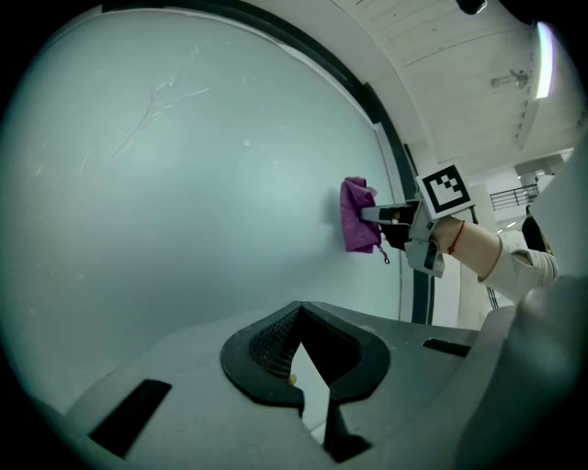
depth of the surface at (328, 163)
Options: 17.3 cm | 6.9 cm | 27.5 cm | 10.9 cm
27.5 cm

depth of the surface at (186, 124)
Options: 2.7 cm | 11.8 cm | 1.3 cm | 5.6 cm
11.8 cm

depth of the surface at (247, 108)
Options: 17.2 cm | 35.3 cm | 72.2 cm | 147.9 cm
17.2 cm

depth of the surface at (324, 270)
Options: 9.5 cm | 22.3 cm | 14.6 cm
22.3 cm

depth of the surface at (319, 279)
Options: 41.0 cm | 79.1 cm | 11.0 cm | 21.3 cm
21.3 cm

